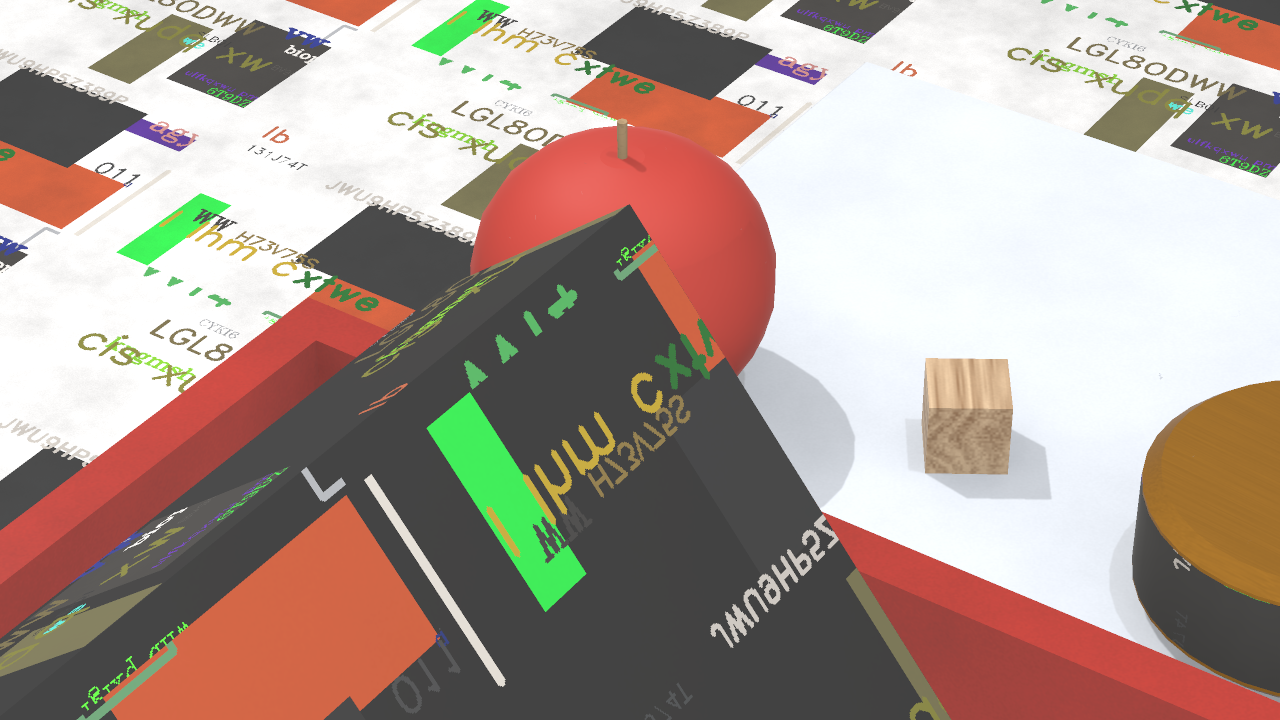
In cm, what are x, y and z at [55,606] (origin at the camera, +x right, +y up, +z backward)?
(-9.2, -3.9, -49.1)

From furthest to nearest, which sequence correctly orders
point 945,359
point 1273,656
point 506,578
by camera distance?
point 945,359 > point 1273,656 > point 506,578

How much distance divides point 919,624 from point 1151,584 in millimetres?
111

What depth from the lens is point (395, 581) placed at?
1.575ft

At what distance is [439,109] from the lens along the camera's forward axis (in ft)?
7.401

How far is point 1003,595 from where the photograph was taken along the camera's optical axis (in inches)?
24.78

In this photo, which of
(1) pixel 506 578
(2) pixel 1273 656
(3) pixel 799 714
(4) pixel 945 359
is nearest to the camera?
(1) pixel 506 578

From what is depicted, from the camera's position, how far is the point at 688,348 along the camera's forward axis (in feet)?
1.746

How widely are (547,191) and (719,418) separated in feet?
0.784

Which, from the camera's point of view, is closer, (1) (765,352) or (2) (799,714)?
(2) (799,714)

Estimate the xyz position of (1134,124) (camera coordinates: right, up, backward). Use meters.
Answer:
(0.354, 0.169, -2.235)

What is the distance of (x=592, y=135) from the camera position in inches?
30.67

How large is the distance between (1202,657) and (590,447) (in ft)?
0.825

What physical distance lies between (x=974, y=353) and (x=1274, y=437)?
0.353ft

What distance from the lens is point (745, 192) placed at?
777mm

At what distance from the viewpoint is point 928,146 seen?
902mm

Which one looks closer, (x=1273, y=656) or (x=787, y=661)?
(x=787, y=661)

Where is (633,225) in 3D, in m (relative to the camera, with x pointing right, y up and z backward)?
(-0.001, 0.023, -0.531)

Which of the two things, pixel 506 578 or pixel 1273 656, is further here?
pixel 1273 656

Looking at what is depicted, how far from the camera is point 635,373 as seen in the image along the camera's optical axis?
52.3 cm

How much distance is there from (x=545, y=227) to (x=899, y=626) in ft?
0.547

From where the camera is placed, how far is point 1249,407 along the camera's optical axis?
0.745 meters
